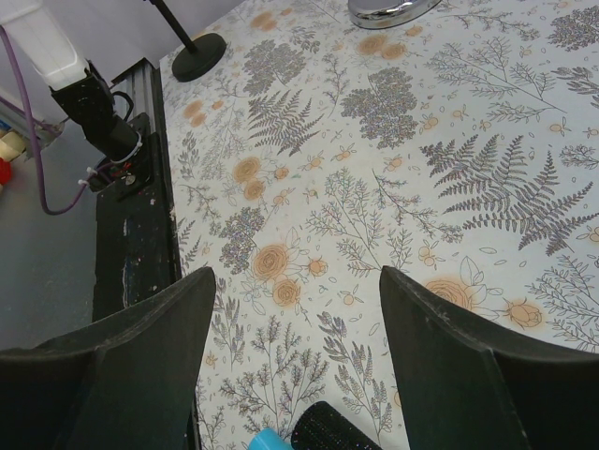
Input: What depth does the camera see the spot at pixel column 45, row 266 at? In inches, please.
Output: 22.3 inches
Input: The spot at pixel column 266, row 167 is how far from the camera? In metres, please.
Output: 0.456 metres
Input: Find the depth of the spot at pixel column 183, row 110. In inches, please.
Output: 24.5 inches
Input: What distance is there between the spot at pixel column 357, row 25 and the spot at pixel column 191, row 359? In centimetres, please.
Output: 53.9 centimetres
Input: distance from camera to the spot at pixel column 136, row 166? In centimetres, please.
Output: 57.9 centimetres
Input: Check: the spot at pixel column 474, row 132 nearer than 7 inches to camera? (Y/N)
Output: N
